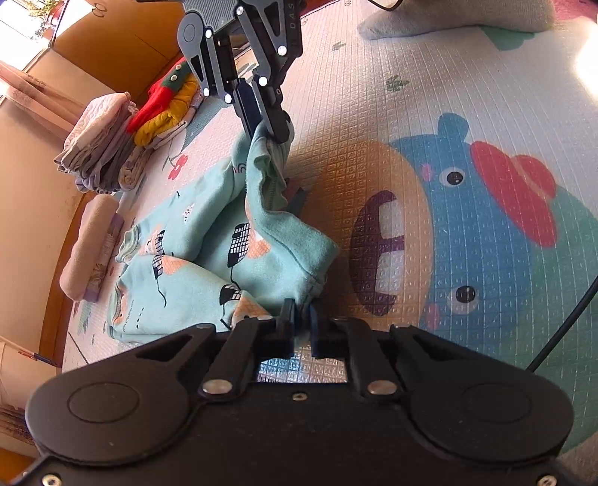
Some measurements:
Which has more distance from the camera: the spot at (91,360) or the spot at (447,242)?
(A) the spot at (447,242)
(B) the spot at (91,360)
B
The spot at (462,355) is how far from the camera?
(A) 7 cm
(B) 4 cm
(C) 10 cm
A
Is the camera closer to the spot at (368,130) than to the spot at (77,145)?
(A) No
(B) Yes
B
What's the camera's distance to the spot at (188,164)?
(A) 42 cm
(B) 26 cm
A
If you stretched a string from the spot at (91,360) straight to the spot at (77,145), how long would it be?
(A) 50 cm
(B) 26 cm
A
Camera-to-spot at (298,33) range?
(A) 3 cm
(B) 15 cm
(C) 8 cm
(D) 5 cm
B
What's the length of the vector from the spot at (298,33) to the spot at (447,242)?
(A) 16 cm
(B) 31 cm
(C) 8 cm
(D) 60 cm
A
